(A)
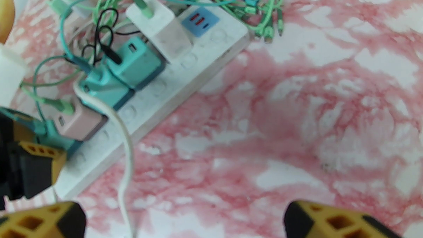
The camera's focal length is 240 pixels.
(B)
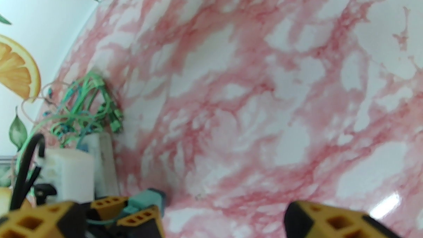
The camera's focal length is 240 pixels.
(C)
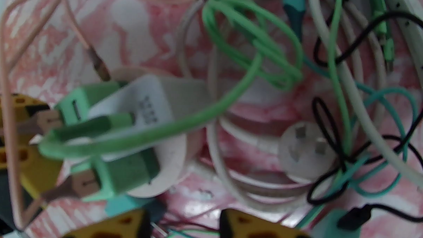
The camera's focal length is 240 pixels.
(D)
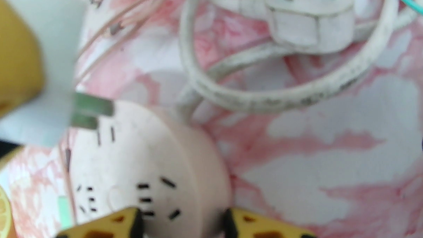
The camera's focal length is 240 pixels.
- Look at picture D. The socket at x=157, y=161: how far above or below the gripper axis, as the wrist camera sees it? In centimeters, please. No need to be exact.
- Shift 2 centimeters up to line up.
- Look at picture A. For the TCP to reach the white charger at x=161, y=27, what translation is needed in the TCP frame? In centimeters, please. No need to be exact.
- The white charger at x=161, y=27 is 2 centimeters to the left, 6 centimeters up and 15 centimeters forward.
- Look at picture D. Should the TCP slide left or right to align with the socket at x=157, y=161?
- Left for the socket at x=157, y=161.
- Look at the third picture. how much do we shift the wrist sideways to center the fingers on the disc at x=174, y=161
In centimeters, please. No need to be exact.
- 1 centimeter to the left, more or less.
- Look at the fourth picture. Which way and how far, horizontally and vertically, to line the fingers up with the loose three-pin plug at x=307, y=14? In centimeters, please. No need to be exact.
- 4 centimeters to the right and 8 centimeters up to line up with the loose three-pin plug at x=307, y=14.
